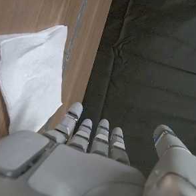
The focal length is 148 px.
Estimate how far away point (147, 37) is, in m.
0.589
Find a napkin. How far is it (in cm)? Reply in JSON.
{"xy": [32, 72], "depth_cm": 20.1}
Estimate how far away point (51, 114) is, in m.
0.304
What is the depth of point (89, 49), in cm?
46.5
